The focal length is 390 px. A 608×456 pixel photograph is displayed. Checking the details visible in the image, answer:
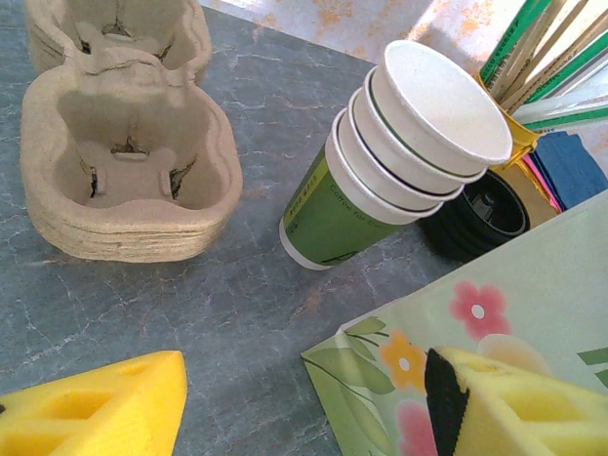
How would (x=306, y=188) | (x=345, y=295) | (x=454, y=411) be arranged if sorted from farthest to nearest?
(x=345, y=295) → (x=306, y=188) → (x=454, y=411)

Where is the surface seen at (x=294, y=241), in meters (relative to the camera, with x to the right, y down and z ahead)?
(-0.008, 0.010, 0.296)

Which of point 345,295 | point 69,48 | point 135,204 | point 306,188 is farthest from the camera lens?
point 345,295

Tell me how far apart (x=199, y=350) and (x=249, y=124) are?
0.213 meters

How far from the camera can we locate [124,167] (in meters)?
0.233

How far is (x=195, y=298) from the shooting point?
0.254 m

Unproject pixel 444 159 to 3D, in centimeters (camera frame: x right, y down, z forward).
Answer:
(7.0, -3.4, 19.0)

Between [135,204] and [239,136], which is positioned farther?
[239,136]

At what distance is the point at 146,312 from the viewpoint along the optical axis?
0.235m

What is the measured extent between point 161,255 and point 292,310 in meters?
0.114

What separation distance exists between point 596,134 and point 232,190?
73.6 centimetres

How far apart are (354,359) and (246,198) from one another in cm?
16.0

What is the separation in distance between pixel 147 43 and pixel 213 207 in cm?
16.9

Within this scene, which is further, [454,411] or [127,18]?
[127,18]

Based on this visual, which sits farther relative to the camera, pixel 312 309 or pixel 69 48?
pixel 312 309

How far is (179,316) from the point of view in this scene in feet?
0.796

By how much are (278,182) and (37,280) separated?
0.638 ft

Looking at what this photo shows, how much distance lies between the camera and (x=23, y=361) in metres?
0.194

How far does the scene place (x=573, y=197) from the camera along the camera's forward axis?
0.466 metres

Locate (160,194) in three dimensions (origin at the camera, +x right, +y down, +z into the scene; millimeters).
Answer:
(-89, -21, 236)

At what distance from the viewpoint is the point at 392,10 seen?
513 millimetres

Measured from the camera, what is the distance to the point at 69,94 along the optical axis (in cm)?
20.1

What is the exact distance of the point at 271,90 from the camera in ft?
1.323
